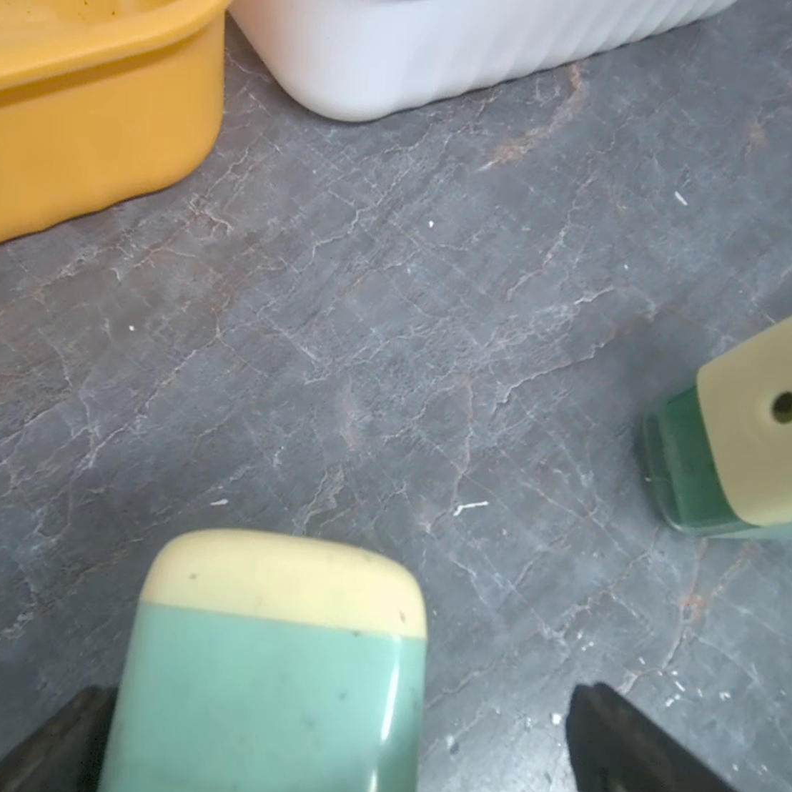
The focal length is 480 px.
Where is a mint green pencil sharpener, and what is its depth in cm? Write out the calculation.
Location: (268, 719)
Edges: (119, 690), (421, 713)
Apparent size = sqrt((421 - 119)**2 + (713 - 690)**2) = 303 px
Real size ~ 5.1 cm
Depth = focal length * real size / apparent size = 480 * 5.1 / 303 = 8.1 cm
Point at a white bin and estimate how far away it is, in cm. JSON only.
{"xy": [363, 58], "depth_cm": 19.1}
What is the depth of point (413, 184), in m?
0.227
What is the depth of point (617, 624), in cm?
17.4
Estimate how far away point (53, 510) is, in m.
0.156
